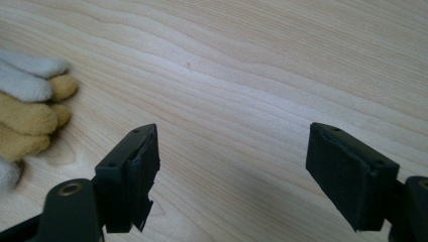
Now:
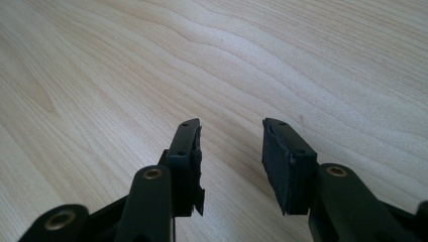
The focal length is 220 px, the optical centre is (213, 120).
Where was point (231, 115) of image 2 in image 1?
[137, 70]
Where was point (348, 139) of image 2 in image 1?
[221, 73]
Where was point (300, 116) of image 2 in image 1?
[188, 63]
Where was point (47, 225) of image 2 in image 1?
on the gripper
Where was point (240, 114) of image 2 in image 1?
[144, 69]
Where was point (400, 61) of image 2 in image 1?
[250, 20]
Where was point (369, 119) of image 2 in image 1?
[234, 58]
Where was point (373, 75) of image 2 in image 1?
[235, 30]
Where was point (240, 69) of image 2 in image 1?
[142, 37]
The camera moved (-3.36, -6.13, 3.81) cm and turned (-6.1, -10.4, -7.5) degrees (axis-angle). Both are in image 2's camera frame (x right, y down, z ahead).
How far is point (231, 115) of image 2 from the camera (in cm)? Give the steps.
Match in image 1: (137, 70)
Lens distortion: small
Without the rotation = (137, 70) rotated by (6.1, 10.4, 7.5) degrees = (186, 40)
Disparity in y = 40 − 115 = -75 px
Pixels from centre = 40 − 120 = -80 px
Depth = (focal length × move down − pixels from centre × move ahead) / disparity = (220 × (-6.13) − (-80) × 3.81) / (-75) = (-1348.6 − (-304.8)) / (-75) = -1043.8 / (-75) = 13.9 cm
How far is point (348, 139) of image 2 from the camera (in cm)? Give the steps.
Match in image 1: (221, 73)
Lens distortion: small
Without the rotation = (221, 73) rotated by (6.1, 10.4, 7.5) degrees = (271, 50)
Disparity in y = 50 − 139 = -89 px
Pixels from centre = 50 − 120 = -70 px
Depth = (focal length × move down − pixels from centre × move ahead) / disparity = (220 × (-6.13) − (-70) × 3.81) / (-89) = (-1348.6 − (-266.7)) / (-89) = -1081.9 / (-89) = 12.2 cm
